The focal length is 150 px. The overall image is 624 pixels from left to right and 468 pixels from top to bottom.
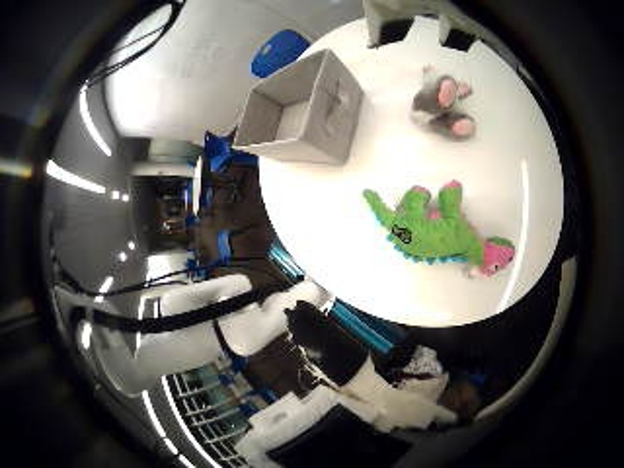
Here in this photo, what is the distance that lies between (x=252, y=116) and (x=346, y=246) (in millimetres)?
517

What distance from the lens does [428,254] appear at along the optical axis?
19.1 cm

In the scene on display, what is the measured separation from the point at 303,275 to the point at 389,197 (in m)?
0.408

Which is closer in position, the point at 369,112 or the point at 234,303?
the point at 234,303

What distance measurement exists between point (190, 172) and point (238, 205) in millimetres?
4330

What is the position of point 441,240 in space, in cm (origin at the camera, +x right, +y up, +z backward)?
(19.8, -1.7, -17.2)

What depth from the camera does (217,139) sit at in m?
1.526

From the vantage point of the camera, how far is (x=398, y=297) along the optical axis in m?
0.267

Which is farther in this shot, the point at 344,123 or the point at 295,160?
the point at 295,160

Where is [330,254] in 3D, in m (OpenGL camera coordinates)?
(0.054, -0.066, -0.384)

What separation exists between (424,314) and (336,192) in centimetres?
35.0

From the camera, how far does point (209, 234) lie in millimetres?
4143

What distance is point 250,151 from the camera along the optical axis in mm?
390

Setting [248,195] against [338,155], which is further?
[248,195]

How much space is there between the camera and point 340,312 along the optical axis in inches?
17.25

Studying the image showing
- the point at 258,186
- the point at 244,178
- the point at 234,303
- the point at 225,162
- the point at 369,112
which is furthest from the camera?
the point at 244,178

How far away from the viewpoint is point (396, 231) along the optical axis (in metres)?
0.230

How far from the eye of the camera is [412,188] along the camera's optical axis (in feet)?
0.636

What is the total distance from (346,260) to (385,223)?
14.4cm

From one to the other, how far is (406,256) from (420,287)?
0.280 ft

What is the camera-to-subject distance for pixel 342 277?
0.362m

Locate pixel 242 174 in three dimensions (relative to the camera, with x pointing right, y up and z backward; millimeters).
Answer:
(-1274, 1048, -2522)

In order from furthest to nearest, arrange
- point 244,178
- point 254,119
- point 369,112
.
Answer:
point 244,178, point 254,119, point 369,112
